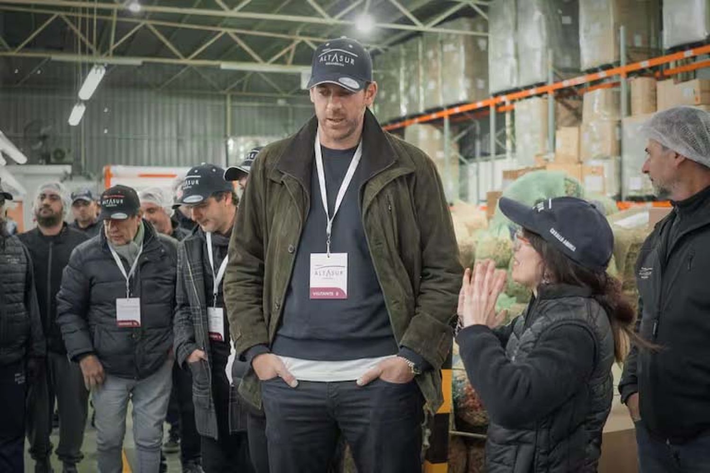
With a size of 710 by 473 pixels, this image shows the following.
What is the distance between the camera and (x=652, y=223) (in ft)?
13.2

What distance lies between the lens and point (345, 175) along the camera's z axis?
2.24m

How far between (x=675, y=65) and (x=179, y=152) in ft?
45.3

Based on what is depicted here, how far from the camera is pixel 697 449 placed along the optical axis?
2180 mm

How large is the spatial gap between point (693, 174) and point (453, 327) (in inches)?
35.0

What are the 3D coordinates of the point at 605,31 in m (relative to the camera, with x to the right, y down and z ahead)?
(2.55, -2.08, 7.69)

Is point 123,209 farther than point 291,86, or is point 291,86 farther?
point 291,86

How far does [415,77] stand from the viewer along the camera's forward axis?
11500mm

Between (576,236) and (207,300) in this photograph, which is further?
(207,300)

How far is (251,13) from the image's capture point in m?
10.7

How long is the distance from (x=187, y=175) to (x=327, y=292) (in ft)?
4.79

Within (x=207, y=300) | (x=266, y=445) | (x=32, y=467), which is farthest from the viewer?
(x=32, y=467)

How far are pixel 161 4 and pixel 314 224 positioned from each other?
1164 centimetres

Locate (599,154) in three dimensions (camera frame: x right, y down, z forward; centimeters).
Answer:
(244, -82, 756)

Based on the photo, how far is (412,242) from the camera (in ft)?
7.24

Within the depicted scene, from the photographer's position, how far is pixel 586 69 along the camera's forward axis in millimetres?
8094

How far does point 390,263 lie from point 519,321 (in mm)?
392

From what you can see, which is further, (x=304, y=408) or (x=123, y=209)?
(x=123, y=209)

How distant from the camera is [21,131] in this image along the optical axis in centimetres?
1812

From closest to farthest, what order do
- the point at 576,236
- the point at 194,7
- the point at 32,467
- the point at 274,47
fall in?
the point at 576,236 < the point at 32,467 < the point at 194,7 < the point at 274,47

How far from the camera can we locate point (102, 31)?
15.0 m

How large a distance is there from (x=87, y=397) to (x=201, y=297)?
185cm

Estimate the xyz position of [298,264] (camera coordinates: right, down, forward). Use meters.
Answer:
(-0.16, 0.08, 2.17)
